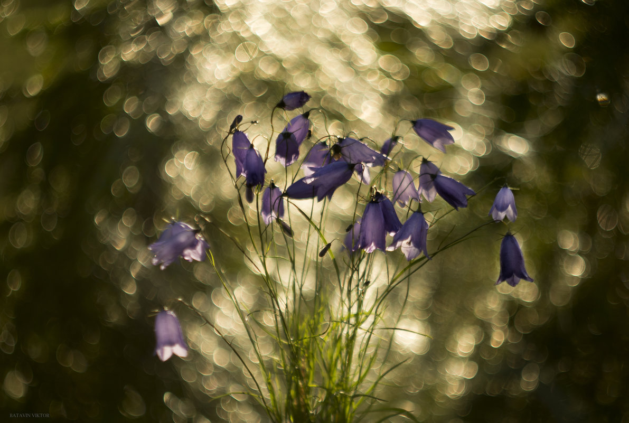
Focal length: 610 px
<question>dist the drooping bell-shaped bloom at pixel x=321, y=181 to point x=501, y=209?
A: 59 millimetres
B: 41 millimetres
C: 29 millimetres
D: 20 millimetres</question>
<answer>A</answer>
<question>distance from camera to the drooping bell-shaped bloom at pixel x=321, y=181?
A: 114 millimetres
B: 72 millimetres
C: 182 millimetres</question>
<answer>C</answer>
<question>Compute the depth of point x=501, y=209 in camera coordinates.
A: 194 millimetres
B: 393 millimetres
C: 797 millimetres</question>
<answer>A</answer>
